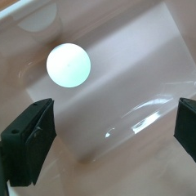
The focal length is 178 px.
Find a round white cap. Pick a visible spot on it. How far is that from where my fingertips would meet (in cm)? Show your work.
Where the fingertips would meet: at (113, 109), depth ≈ 11.4 cm
Round white cap: at (69, 64), depth ≈ 15.9 cm
Forward = object depth − fingertip depth = 15.9 − 11.4 = 4.5 cm
Right of the fingertips ≈ -3.6 cm
Down from the fingertips ≈ -3.7 cm
Total distance = √(forward² + right² + down²) = √(4.5² + (-3.6)² + (-3.7)²) = 6.8 cm
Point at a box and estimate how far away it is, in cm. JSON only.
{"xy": [137, 101], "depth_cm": 23.2}
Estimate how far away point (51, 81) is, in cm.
21.3
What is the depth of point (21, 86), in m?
0.21
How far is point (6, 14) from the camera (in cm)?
8.6
